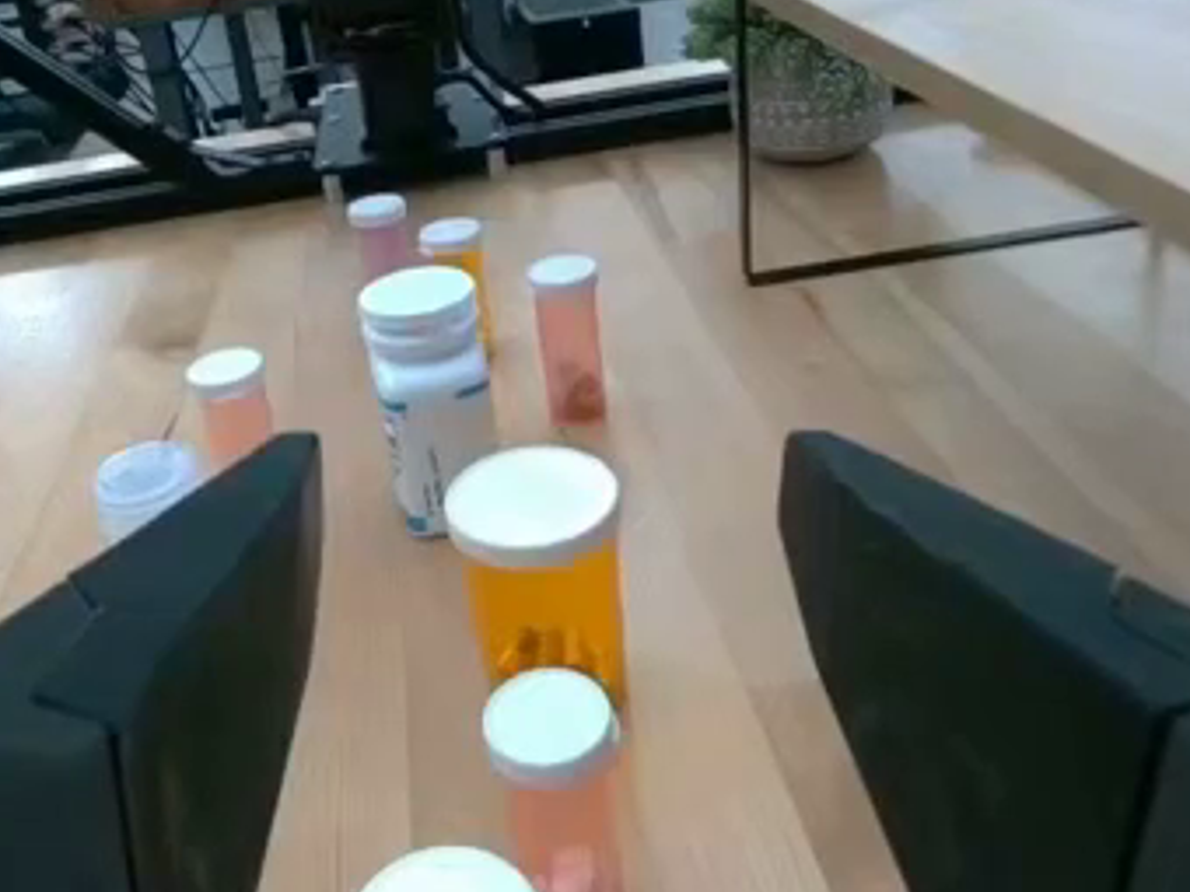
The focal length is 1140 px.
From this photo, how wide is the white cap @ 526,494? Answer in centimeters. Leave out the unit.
4.3
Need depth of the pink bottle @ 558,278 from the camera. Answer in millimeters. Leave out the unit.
427
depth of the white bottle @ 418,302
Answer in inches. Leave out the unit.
14.5
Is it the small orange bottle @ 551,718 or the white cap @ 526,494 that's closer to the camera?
small orange bottle
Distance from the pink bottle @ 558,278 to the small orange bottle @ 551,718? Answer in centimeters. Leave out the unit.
22.1
